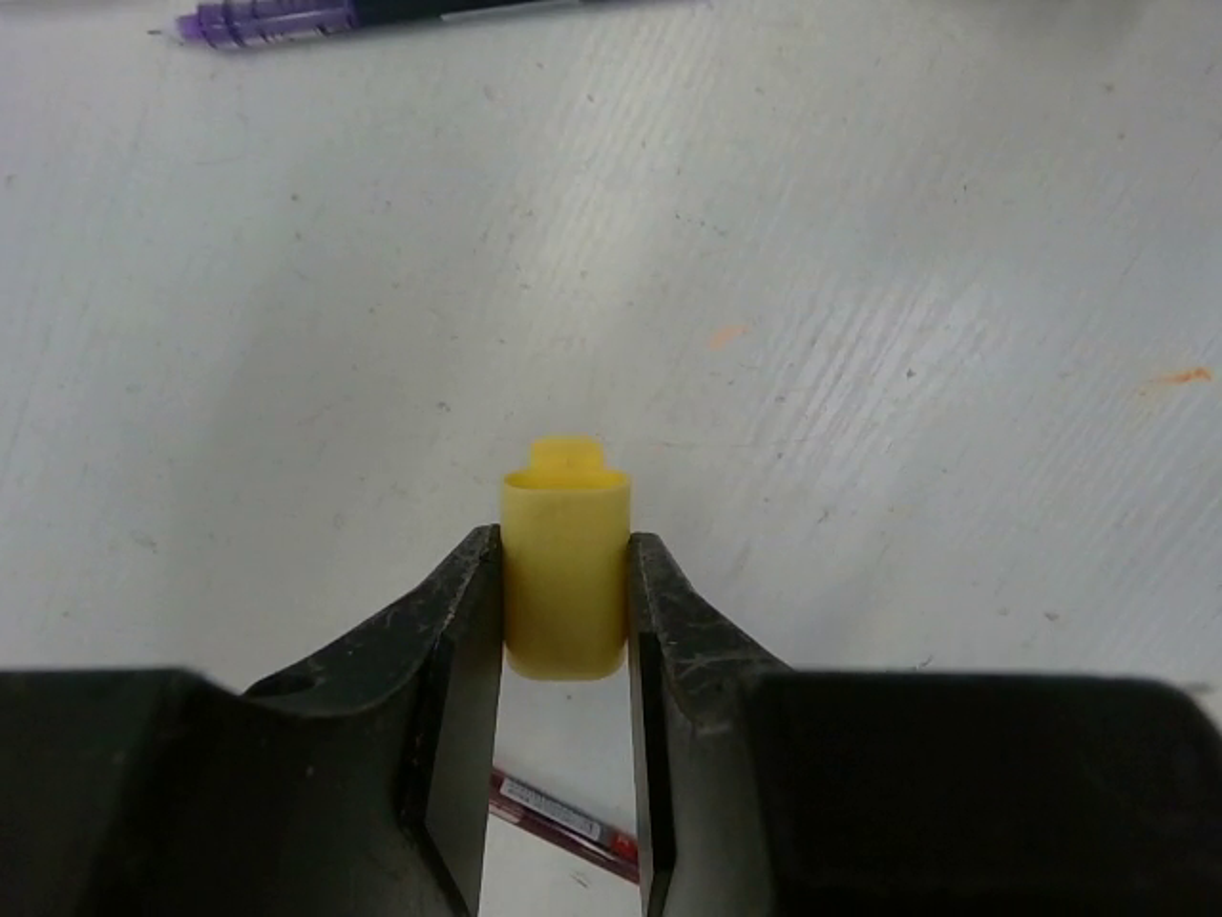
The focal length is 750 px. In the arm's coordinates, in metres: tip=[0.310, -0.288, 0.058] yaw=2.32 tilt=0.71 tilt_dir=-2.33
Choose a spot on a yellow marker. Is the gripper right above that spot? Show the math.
Yellow marker: at (562, 505)
Where the gripper would land: (569, 549)
Offset right in the image ≈ 0.000 m
Offset up in the image ≈ 0.013 m
Image right, in the arm's axes = (cos(yaw), sin(yaw)) = (cos(2.32), sin(2.32)) = (-0.681, 0.732)
Image up, in the arm's axes = (-sin(yaw), cos(yaw)) = (-0.732, -0.681)
Move = offset right × image right + offset up × image up = 0.000 × (-0.681, 0.732) + 0.013 × (-0.732, -0.681) = (-0.010, -0.009) m
Goal = tip + move = (0.310, -0.288) + (-0.010, -0.009) = (0.300, -0.297) m
Distance to move = √((-0.010)² + (-0.009)²) = 0.013 m
Lined up (within 0.02 m)? 0.013 < 0.02, so yes
